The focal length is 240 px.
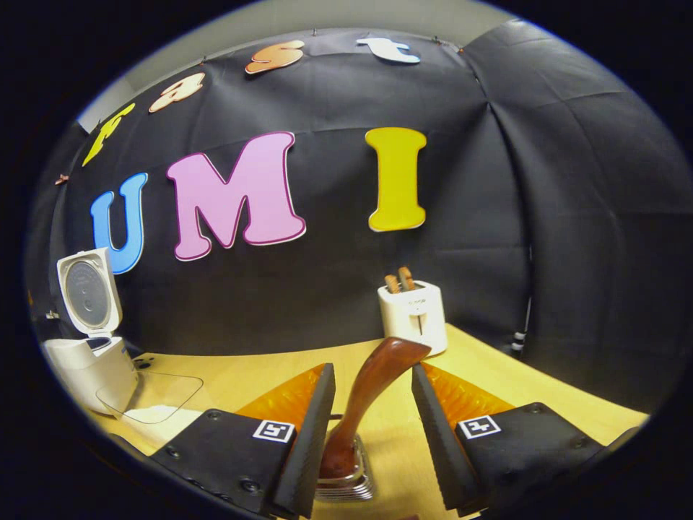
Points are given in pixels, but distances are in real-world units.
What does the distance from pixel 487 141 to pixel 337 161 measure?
41.6 centimetres

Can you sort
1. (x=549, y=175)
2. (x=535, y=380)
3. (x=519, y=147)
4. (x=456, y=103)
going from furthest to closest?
(x=456, y=103), (x=519, y=147), (x=549, y=175), (x=535, y=380)

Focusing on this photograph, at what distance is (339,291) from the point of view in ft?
1.873

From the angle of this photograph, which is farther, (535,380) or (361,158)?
(361,158)

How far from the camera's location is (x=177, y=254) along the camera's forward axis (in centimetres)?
48.8

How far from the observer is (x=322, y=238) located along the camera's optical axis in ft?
1.757

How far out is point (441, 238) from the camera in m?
0.555

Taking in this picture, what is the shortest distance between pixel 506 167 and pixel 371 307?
0.573 metres

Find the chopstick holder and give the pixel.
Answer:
(347, 484)

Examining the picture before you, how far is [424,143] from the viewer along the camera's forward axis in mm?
496

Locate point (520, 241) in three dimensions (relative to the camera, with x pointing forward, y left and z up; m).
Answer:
(0.475, -0.453, 0.059)

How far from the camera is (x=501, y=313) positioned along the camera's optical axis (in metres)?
0.523

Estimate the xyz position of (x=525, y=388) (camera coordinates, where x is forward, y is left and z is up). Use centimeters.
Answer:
(21.5, -26.8, -22.1)

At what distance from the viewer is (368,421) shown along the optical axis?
26.1cm

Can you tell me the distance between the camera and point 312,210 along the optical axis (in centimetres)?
51.7

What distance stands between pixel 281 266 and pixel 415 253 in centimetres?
33.6

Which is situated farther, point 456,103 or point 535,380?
point 456,103

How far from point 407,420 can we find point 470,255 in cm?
46.6
